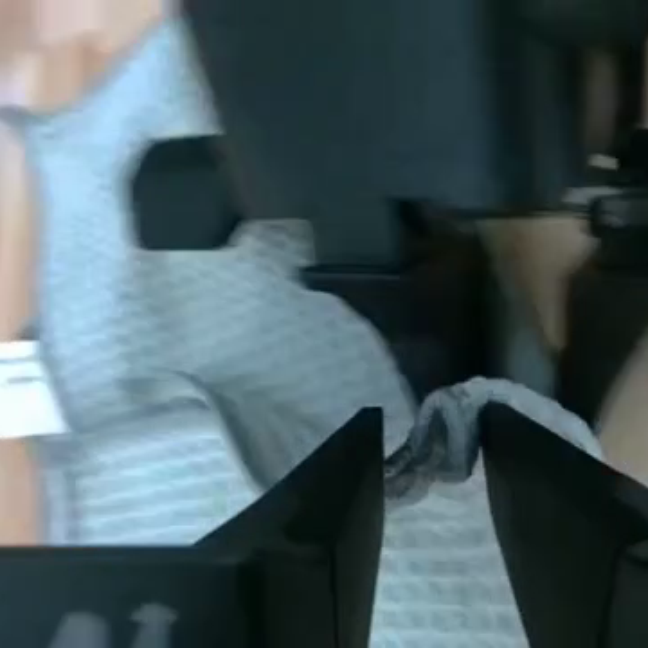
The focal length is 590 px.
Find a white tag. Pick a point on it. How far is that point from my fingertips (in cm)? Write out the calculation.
Where the fingertips would meet: pixel (430, 431), depth ≈ 11.0 cm
White tag: pixel (20, 413), depth ≈ 22.3 cm
Forward = object depth - fingertip depth = 22.3 - 11.0 = 11.3 cm
Right of the fingertips ≈ -14.7 cm
Down from the fingertips ≈ 1.3 cm
Straight-line distance = √(forward² + right² + down²) = √(11.3² + (-14.7)² + 1.3²) = 18.6 cm
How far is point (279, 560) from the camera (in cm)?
3.6
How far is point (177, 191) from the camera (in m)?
0.142
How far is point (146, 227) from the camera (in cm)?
14.8
